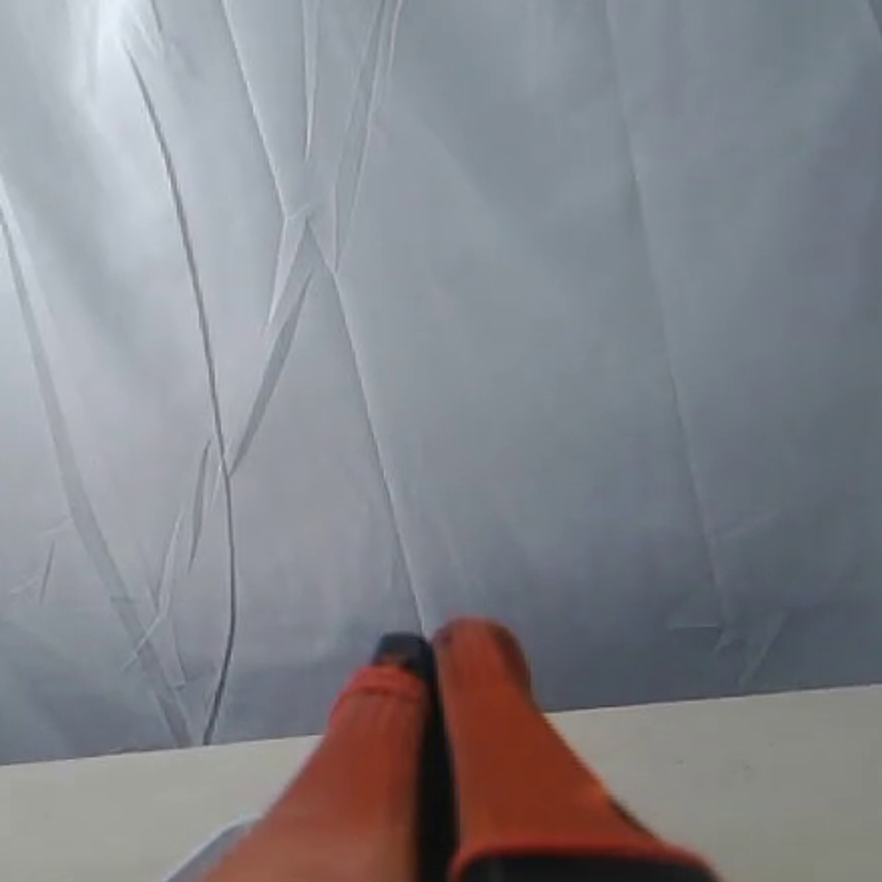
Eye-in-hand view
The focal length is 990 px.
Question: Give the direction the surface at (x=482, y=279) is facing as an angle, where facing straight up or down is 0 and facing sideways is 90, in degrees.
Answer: 88

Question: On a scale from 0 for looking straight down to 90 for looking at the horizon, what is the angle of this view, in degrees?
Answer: 80

